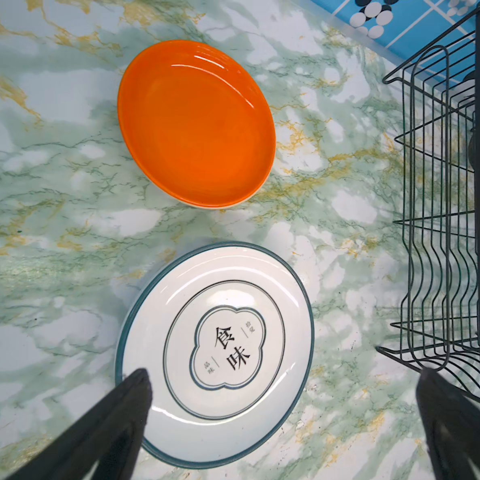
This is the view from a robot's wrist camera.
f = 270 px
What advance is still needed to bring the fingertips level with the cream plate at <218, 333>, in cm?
Around 12.4 cm to go.
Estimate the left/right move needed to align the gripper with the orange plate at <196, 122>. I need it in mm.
Maybe 85 mm left.
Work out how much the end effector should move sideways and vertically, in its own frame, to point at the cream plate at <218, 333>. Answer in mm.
Aligning the claw with the cream plate at <218, 333> in the tool frame takes 56 mm left and 109 mm down.
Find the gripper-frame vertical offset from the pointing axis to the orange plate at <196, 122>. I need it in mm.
The up/down move of the end effector in its own frame that lines it up with the orange plate at <196, 122> is 53 mm up.
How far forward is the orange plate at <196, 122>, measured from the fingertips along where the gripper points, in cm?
About 23.7 cm, forward only.
